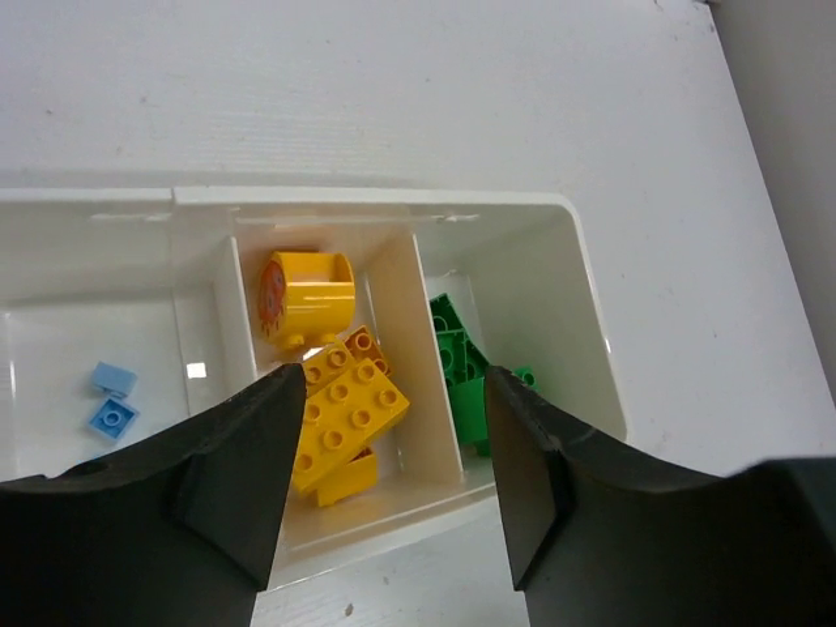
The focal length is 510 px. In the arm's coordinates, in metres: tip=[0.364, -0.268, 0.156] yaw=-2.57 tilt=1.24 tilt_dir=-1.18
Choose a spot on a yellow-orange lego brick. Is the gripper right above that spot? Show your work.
Yellow-orange lego brick: pixel (346, 414)
Where the gripper would land: (317, 412)
Offset right in the image ≈ 0.014 m
Offset up in the image ≈ -0.001 m
Image right, in the arm's axes = (cos(yaw), sin(yaw)) = (cos(-2.57), sin(-2.57)) = (-0.841, -0.541)
Image up, in the arm's axes = (-sin(yaw), cos(yaw)) = (0.541, -0.841)
Move = offset right * image right + offset up * image up = 0.014 * (-0.841, -0.541) + (-0.001) * (0.541, -0.841) = (-0.012, -0.007) m
New position = tip + move = (0.364, -0.268) + (-0.012, -0.007) = (0.352, -0.275) m
Distance to move = sqrt((-0.012)^2 + (-0.007)^2) = 0.014 m
Lined up (within 0.02 m)? 0.014 < 0.02, so yes
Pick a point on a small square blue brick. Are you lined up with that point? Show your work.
Small square blue brick: pixel (111, 379)
Where the gripper would land: (317, 412)
Offset right in the image ≈ -0.083 m
Offset up in the image ≈ 0.013 m
Image right, in the arm's axes = (cos(yaw), sin(yaw)) = (cos(-2.57), sin(-2.57)) = (-0.841, -0.541)
Image up, in the arm's axes = (-sin(yaw), cos(yaw)) = (0.541, -0.841)
Move = offset right * image right + offset up * image up = -0.083 * (-0.841, -0.541) + 0.013 * (0.541, -0.841) = (0.077, 0.034) m
New position = tip + move = (0.364, -0.268) + (0.077, 0.034) = (0.441, -0.234) m
Distance to move = sqrt(0.077^2 + 0.034^2) = 0.084 m
Lined up (within 0.02 m)? 0.084 >= 0.02, so no
